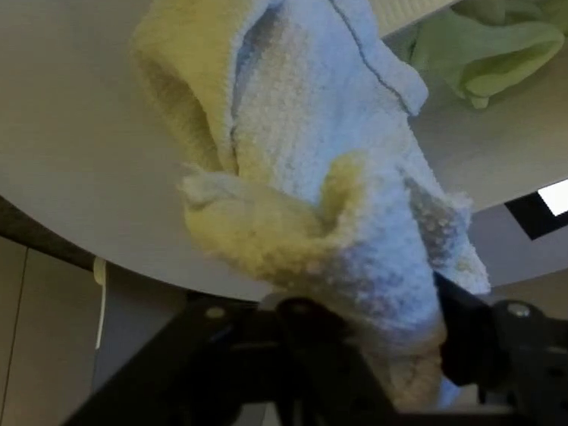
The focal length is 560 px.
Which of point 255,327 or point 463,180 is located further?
point 463,180

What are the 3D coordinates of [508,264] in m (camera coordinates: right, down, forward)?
(0.435, 0.101, 1.096)

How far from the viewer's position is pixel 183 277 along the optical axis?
3.345ft

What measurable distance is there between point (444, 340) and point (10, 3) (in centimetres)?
53.8

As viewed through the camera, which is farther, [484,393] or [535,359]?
[484,393]

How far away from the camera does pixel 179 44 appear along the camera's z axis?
15.9 centimetres

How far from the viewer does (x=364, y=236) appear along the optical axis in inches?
4.66

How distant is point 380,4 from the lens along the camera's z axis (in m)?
0.430

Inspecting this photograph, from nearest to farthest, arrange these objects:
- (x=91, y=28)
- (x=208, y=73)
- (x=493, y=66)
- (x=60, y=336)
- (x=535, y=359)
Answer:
(x=535, y=359) → (x=208, y=73) → (x=91, y=28) → (x=493, y=66) → (x=60, y=336)

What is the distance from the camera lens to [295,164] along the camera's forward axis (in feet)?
0.497

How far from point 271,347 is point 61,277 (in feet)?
7.206

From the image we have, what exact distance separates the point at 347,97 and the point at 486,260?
96.9 cm

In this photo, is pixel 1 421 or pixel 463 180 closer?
pixel 463 180

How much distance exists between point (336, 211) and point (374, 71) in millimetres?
65

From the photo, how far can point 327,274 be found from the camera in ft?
0.394

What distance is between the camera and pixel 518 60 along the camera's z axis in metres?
0.606

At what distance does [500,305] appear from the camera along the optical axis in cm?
13.1

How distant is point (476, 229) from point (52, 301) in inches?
64.33

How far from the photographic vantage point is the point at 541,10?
585 millimetres

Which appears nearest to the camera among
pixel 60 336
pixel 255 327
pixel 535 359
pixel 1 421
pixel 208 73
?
pixel 535 359

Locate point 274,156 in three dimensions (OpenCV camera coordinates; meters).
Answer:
(-0.003, -0.015, 0.151)

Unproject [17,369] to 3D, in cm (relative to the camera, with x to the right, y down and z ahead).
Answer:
(-87.8, 51.7, 181.7)

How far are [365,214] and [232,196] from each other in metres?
0.036
